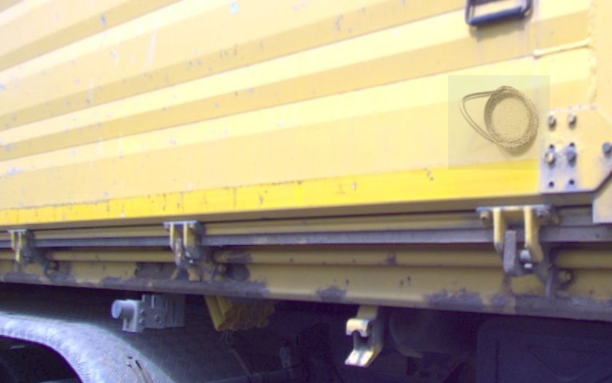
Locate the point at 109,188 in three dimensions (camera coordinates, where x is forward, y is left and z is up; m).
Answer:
(2.10, 0.52, 0.00)

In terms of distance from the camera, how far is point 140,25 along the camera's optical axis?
1.67 meters

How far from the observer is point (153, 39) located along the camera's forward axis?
1703 millimetres

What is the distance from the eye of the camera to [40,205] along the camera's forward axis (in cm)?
249

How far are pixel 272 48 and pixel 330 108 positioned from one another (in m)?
0.21

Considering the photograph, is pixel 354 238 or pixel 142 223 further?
pixel 142 223

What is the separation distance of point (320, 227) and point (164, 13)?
57 cm

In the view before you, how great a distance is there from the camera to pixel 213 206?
6.57 feet

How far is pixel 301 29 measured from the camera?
61.1 inches

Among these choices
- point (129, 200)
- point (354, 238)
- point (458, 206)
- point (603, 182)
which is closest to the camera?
point (603, 182)

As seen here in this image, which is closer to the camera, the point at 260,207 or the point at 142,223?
the point at 260,207

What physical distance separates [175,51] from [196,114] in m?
0.31

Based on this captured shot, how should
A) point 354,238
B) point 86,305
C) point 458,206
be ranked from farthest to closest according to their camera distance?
point 86,305 → point 354,238 → point 458,206

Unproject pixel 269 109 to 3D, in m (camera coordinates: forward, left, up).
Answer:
(1.96, 0.09, 0.20)

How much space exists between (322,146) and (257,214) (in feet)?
1.14

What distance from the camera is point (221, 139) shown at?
6.51 ft

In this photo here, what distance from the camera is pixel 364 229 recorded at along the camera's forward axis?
4.85 feet

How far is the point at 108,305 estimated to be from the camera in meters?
3.01

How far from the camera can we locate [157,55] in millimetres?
1668

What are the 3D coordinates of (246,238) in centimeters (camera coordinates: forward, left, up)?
(161, 12, -10)

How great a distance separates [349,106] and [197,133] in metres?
0.43

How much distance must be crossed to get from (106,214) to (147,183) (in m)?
0.58

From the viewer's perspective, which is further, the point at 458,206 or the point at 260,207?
the point at 260,207
